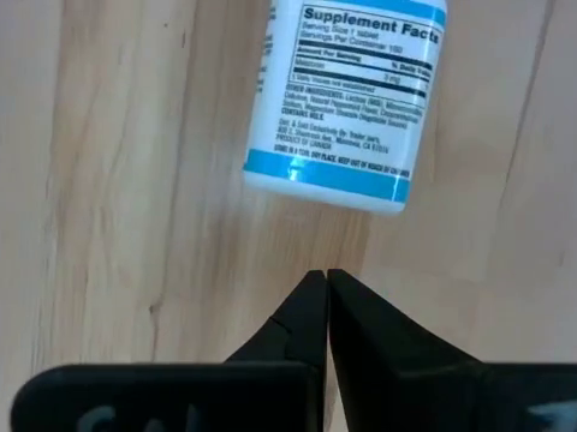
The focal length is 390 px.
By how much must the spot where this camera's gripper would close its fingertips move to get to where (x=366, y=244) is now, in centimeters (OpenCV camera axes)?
(1.9, -1.0, 3.7)

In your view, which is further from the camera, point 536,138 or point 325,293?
point 536,138

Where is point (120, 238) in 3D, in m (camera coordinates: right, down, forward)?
(-0.069, 0.009, 0.158)

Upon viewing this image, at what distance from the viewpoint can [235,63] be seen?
0.479ft

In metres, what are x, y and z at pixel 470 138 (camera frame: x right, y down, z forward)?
(0.065, -0.028, 0.138)

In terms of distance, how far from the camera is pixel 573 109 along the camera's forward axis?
0.435 ft

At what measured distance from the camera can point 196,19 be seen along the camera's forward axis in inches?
5.77

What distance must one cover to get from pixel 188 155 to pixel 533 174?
4.98 inches

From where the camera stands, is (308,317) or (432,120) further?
(432,120)

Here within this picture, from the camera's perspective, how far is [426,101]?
0.105m

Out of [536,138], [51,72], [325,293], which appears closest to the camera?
[325,293]

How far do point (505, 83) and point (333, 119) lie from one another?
7.4 centimetres

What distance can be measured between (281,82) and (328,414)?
0.127m

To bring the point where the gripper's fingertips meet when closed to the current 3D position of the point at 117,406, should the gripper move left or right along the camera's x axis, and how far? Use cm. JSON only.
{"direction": "left", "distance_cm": 2.6}

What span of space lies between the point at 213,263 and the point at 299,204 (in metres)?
0.042

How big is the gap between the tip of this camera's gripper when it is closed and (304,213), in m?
0.044

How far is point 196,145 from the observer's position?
0.151 m

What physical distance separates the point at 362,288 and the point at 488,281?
0.250ft

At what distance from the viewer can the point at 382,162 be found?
103mm

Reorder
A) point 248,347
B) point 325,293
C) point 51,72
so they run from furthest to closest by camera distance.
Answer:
point 51,72 → point 325,293 → point 248,347

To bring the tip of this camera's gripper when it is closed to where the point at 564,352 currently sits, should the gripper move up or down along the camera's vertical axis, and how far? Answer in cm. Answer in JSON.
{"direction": "down", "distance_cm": 3.0}

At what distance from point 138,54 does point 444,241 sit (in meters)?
0.136

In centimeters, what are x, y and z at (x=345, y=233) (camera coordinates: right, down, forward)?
(2.1, 0.7, 14.7)

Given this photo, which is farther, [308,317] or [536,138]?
[536,138]

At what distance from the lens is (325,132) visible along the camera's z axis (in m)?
0.104

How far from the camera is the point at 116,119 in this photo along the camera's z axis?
0.505 feet

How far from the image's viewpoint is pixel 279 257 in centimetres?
15.1
